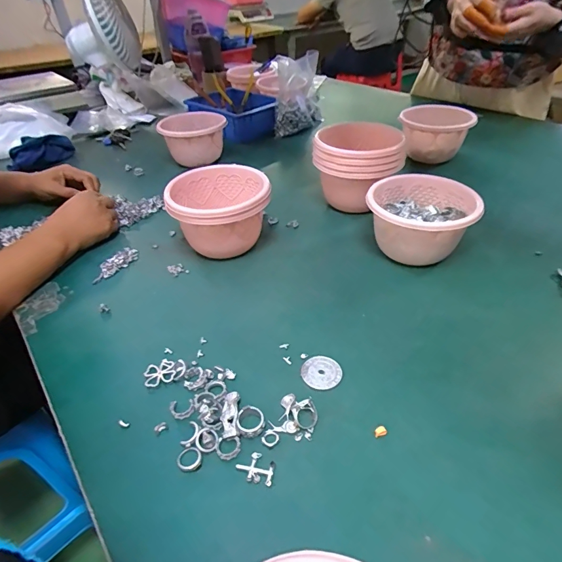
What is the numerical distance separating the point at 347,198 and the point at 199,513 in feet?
1.648

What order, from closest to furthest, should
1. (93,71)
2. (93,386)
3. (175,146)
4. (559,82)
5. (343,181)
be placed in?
(93,386), (343,181), (175,146), (93,71), (559,82)

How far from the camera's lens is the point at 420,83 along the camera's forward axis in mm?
1136

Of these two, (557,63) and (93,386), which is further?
(557,63)

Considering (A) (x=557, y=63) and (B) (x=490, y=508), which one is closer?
(B) (x=490, y=508)

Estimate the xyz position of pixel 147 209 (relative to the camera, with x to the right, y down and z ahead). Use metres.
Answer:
(-0.245, -0.130, 0.690)

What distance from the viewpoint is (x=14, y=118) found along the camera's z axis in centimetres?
87.3

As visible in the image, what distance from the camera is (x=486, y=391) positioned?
37.7cm

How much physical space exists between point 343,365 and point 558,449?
201 millimetres

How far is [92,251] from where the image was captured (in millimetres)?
600

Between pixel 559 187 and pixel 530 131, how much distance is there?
28.5 cm

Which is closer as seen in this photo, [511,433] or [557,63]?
[511,433]

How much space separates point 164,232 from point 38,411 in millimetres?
389

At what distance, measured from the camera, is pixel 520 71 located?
3.003 ft

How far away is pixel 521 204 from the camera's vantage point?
2.198 ft

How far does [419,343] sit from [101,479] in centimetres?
34.2

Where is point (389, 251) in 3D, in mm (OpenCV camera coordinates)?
(152, -41, 530)

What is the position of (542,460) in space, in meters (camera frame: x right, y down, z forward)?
(0.225, 0.155, 0.324)

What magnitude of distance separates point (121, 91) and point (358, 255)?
0.974 m

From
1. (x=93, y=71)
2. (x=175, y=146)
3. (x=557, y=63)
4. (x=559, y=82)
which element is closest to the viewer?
(x=175, y=146)

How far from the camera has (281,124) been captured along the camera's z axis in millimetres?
962

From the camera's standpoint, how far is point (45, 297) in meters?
0.515

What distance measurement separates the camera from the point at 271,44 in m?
2.525
